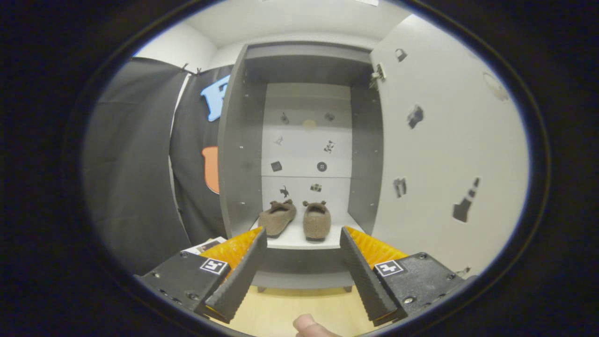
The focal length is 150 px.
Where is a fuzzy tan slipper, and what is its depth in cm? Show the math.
Location: (317, 216)
Endpoints: (303, 220), (330, 220)
Span in the image = 330 - 303 = 27 px
Physical span ≈ 7.0 cm
Depth = focal length × physical span / span in the image = 150 × 7.0 / 27 = 38.9 cm
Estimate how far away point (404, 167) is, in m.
0.23
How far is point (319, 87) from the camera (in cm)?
55.7
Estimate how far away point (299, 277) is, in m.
0.41
